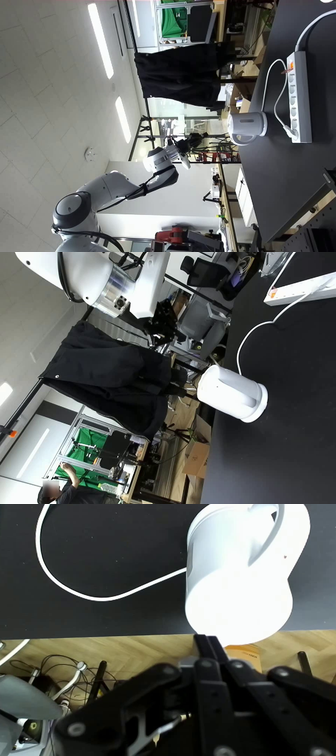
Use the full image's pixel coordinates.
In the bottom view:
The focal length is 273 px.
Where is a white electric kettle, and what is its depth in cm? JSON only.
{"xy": [240, 575], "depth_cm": 29.1}
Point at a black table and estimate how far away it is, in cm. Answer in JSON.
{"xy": [104, 554], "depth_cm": 51.1}
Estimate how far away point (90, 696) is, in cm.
216.6
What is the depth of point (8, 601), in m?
0.636
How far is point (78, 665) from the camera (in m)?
2.197
